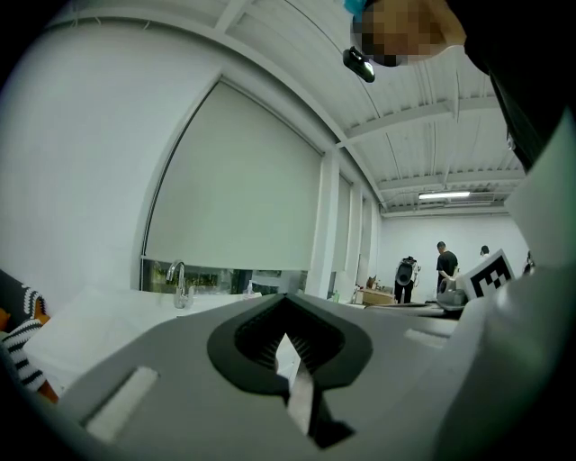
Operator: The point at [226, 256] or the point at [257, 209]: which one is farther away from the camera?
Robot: the point at [257, 209]
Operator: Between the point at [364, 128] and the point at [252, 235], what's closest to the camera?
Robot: the point at [252, 235]
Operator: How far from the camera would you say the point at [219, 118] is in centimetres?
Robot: around 85.7 cm
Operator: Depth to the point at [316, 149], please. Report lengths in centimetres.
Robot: around 166.7 cm
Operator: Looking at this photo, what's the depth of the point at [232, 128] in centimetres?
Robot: around 93.8 cm
